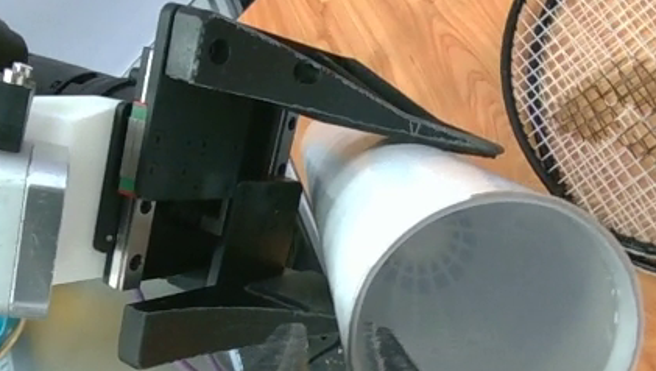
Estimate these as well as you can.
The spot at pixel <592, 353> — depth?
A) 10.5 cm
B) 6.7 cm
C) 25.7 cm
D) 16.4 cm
D
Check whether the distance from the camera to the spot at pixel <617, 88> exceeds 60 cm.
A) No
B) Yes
A
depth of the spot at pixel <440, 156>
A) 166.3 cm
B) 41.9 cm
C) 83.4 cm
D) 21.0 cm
D
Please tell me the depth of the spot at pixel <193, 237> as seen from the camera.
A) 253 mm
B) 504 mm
A
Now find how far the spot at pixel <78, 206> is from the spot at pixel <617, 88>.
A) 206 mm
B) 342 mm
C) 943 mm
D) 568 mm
B
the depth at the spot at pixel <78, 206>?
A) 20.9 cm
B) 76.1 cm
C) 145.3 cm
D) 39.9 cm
A
